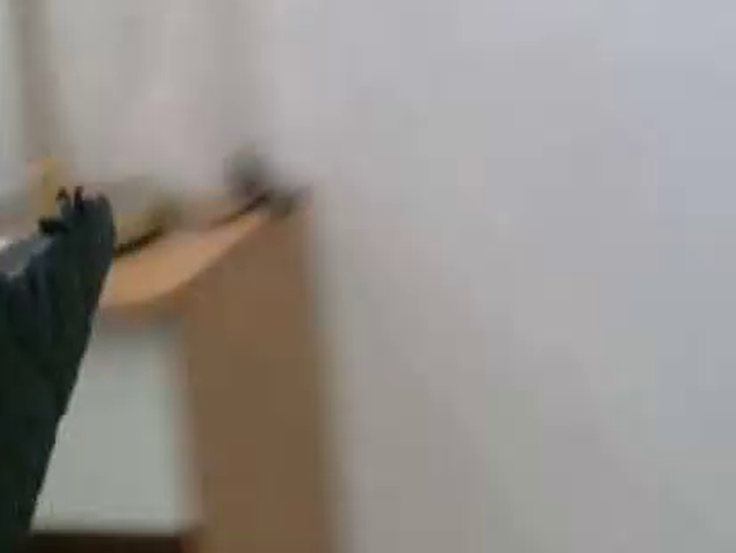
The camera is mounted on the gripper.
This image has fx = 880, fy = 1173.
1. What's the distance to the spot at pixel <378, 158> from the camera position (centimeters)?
100.8 centimeters.
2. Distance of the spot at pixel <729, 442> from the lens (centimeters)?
95.2 centimeters.
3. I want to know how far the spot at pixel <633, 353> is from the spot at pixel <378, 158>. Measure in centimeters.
33.1 centimeters.
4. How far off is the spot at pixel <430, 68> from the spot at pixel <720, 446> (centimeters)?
45.0 centimeters.
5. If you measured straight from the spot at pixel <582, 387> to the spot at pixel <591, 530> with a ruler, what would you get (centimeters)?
13.1 centimeters.
